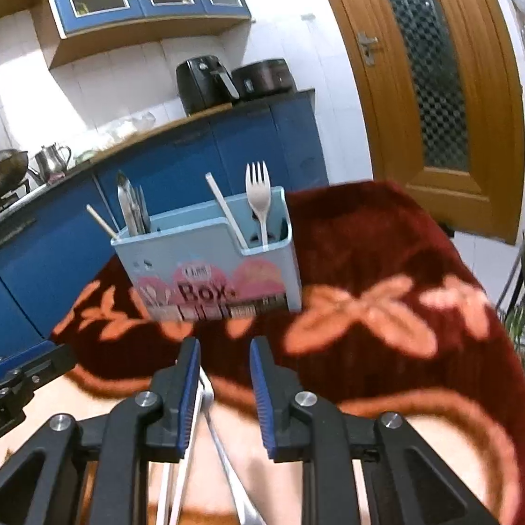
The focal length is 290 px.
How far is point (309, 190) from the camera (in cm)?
52.9
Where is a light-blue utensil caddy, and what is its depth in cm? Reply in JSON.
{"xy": [189, 269], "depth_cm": 28.4}
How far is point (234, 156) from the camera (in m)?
1.063
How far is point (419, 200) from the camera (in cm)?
120.8
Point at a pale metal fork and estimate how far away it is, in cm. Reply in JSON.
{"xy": [257, 174], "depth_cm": 29.1}
